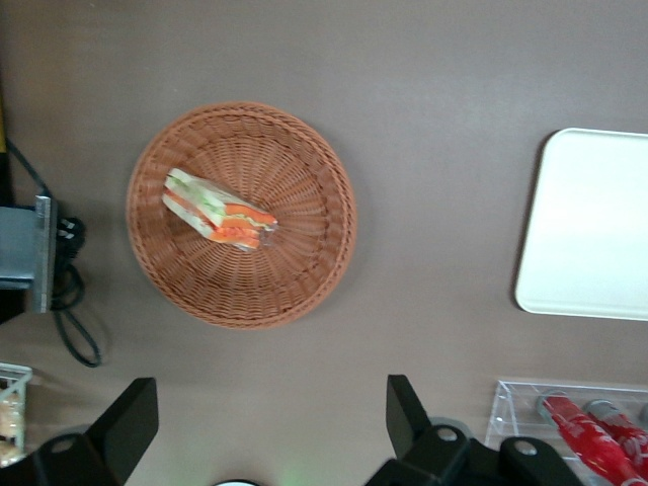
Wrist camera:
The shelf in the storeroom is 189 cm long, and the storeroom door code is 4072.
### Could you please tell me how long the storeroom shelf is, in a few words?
189 cm long

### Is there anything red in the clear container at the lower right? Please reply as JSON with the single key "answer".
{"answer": "yes"}

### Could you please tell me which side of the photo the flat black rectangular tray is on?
The tray is white, on the right.

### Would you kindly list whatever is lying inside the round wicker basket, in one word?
Sandwich

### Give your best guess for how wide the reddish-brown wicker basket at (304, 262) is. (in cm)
29.1

